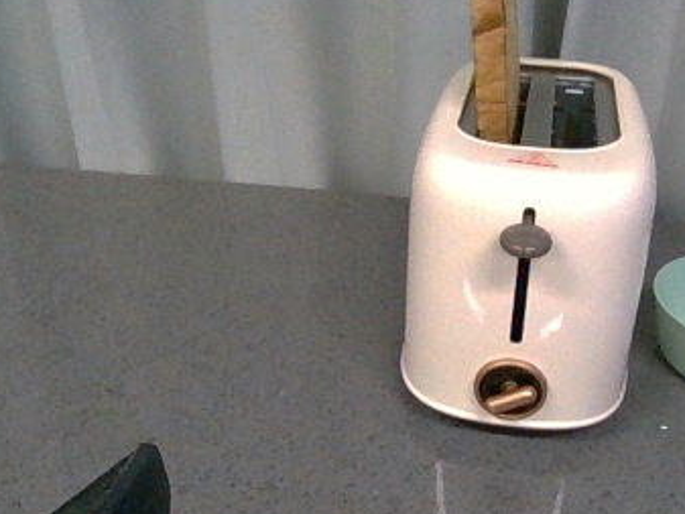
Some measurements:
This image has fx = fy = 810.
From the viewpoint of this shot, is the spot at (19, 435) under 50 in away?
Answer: yep
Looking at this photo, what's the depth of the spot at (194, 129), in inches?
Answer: about 31 in
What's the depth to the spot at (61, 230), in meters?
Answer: about 0.71 m
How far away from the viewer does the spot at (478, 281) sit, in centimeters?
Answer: about 40 cm
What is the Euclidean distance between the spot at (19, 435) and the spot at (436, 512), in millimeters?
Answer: about 244 mm
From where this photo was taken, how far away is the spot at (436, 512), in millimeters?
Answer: about 407 mm
